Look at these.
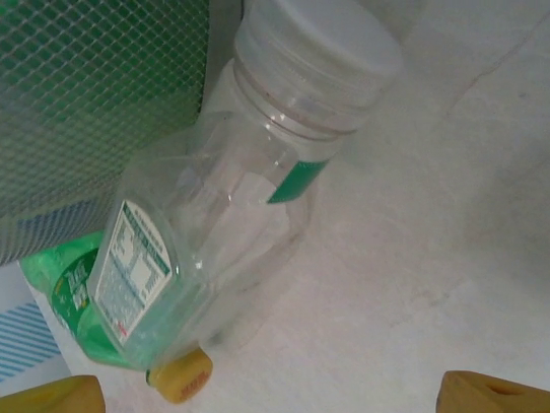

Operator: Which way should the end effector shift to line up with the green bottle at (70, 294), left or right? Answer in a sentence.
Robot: Relative to the end effector, the green bottle at (70, 294) falls on the left.
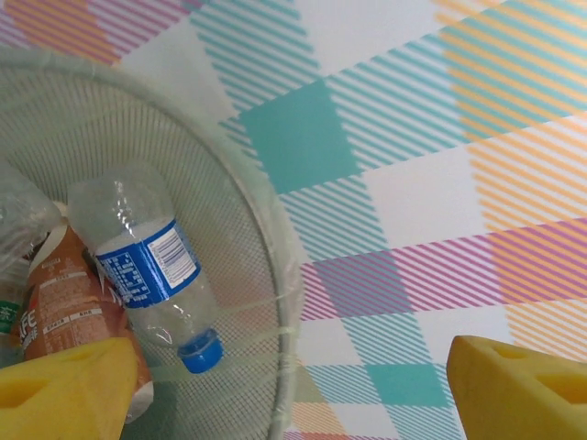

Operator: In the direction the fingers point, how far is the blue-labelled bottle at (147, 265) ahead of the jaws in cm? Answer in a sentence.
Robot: The forward offset of the blue-labelled bottle at (147, 265) from the gripper's fingertips along the approach axis is 12.1 cm.
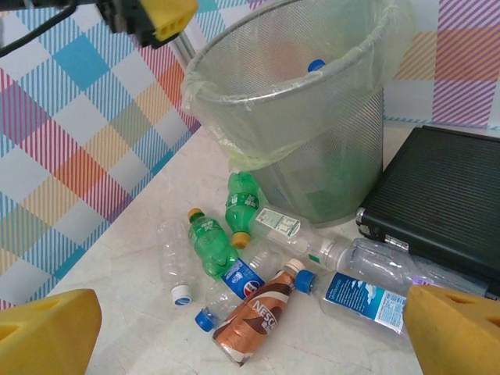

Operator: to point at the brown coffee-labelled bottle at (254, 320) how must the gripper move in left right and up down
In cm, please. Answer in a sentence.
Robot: Pointing the fingers straight at the brown coffee-labelled bottle at (254, 320) calls for a shift of 0.8 cm right and 25.9 cm down.
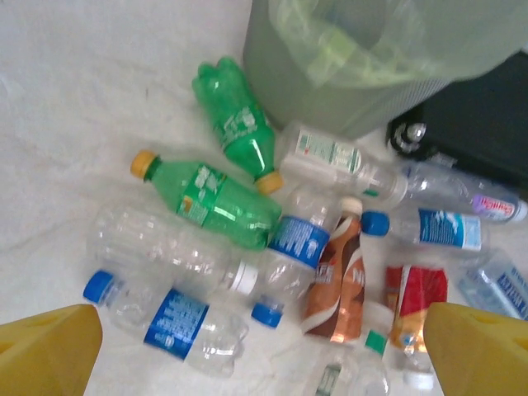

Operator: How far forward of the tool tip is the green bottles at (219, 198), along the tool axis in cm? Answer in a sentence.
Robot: Looking down the gripper's axis, the fingertips are behind the green bottles at (219, 198) by 21.7 cm.
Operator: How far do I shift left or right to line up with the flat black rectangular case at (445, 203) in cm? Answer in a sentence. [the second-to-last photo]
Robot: The left/right gap between the gripper fingers and the flat black rectangular case at (445, 203) measures 25.6 cm right.
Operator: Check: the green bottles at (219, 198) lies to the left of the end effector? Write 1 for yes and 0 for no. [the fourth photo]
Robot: 1
